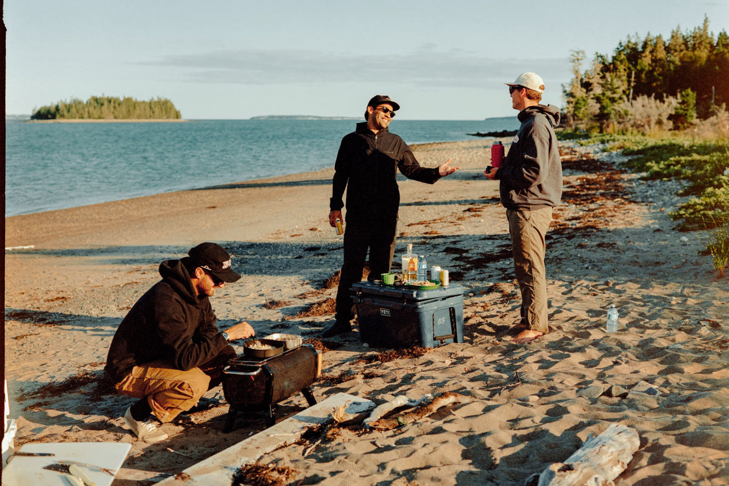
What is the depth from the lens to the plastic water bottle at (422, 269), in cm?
591.4
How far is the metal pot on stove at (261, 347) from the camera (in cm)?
438.7
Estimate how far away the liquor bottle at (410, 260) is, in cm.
577.7
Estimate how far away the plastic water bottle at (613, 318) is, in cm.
564.1
